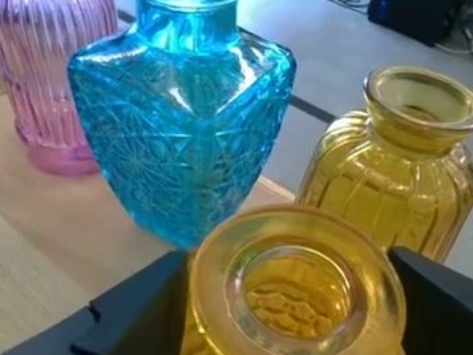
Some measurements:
Input: If the gripper drifted off the teal vase near (182,112) and ended up over the yellow vase near (294,313), which way did it drift, left or right?
Output: right
Input: Panning a tight window horizontally from the yellow vase near (294,313) toward the teal vase near (182,112): is that a pan to the right or left?
Output: left
Input: If this photo were converted to a disparity image with closer points shown lighter, which would be darker, the yellow vase near (294,313) or the teal vase near (182,112)?
Output: the teal vase
Input: Suppose the yellow vase near (294,313) and the teal vase near (182,112) were aligned directly in front of the lens, one behind the other. Which would hide the other, the yellow vase near (294,313) or the teal vase near (182,112)?
Output: the yellow vase
